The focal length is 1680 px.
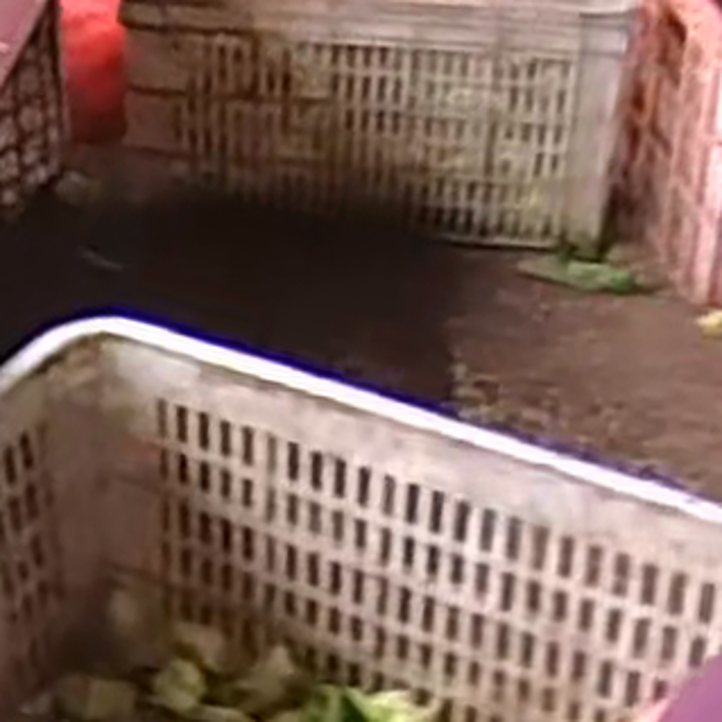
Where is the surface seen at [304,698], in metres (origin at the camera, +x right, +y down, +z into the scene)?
(-0.036, 0.213, 1.073)

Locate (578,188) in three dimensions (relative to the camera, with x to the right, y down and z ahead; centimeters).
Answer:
(20.8, -16.6, 163.0)

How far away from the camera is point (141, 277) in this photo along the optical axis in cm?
161.3

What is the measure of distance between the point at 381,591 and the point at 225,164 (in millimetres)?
740

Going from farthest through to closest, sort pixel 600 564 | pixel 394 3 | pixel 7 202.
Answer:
pixel 7 202, pixel 394 3, pixel 600 564

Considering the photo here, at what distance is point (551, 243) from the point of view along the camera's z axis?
5.461ft

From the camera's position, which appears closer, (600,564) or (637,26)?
(600,564)

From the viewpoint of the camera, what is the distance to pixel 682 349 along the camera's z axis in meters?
1.557

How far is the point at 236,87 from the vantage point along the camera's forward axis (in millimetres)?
1636

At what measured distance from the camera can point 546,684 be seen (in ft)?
3.385

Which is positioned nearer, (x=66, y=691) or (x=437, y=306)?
(x=66, y=691)

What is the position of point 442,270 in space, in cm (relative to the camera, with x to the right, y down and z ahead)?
(7.6, -8.6, 159.9)

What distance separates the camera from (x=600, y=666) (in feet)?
3.298

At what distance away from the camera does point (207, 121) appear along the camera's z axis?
5.468 ft

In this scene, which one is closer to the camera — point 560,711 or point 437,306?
point 560,711

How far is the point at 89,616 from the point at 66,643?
0.023 meters

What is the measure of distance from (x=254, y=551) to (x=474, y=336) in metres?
0.499

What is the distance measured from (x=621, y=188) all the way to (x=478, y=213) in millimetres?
162

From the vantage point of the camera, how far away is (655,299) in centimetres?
161.6

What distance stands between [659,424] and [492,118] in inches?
13.62

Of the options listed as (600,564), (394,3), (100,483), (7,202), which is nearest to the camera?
(600,564)

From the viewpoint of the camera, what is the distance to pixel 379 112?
161.9 cm

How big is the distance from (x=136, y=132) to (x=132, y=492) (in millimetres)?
678
